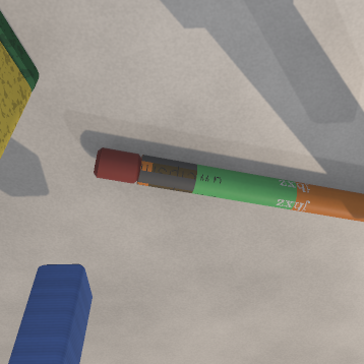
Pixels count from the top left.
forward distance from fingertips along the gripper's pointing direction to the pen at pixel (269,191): 17 mm
